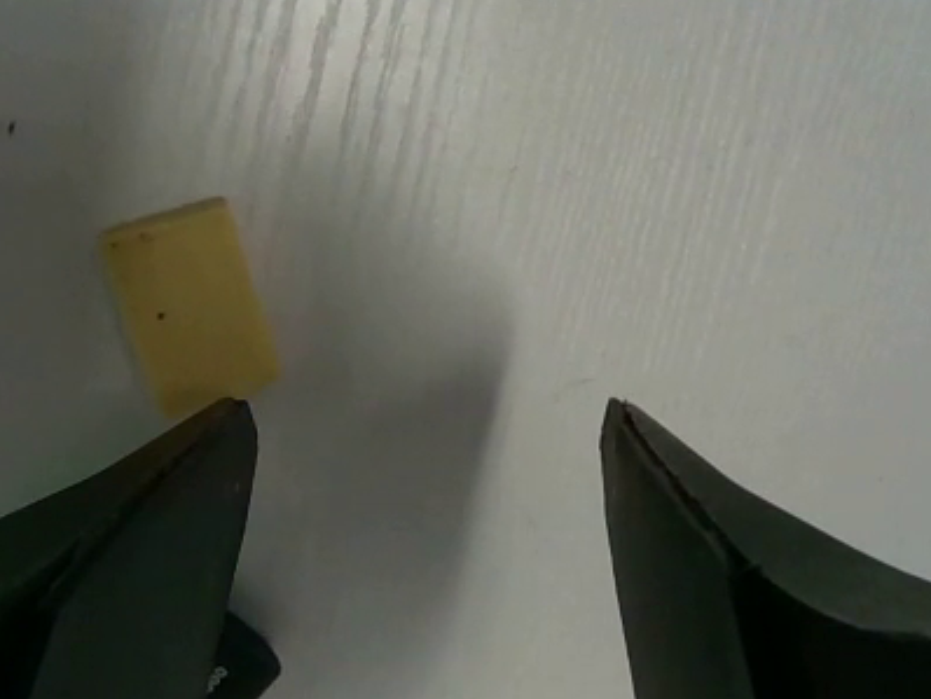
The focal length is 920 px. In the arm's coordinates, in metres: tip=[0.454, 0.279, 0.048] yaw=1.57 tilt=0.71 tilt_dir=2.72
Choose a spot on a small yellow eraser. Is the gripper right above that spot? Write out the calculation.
Small yellow eraser: at (178, 272)
Spot straight below the gripper: (378, 367)
Error right in the image ≈ -0.037 m
Error up in the image ≈ 0.022 m
Image right, in the arm's axes = (cos(yaw), sin(yaw)) = (cos(1.57), sin(1.57)) = (0.001, 1.000)
Image up, in the arm's axes = (-sin(yaw), cos(yaw)) = (-1.000, 0.001)
Move = error right * image right + error up * image up = -0.037 * (0.001, 1.000) + 0.022 * (-1.000, 0.001) = (-0.022, -0.037) m
New position = tip + move = (0.454, 0.279) + (-0.022, -0.037) = (0.432, 0.242) m
Distance to move = sqrt((-0.022)^2 + (-0.037)^2) = 0.043 m
Lined up (within 0.02 m)? 0.043 >= 0.02, so no
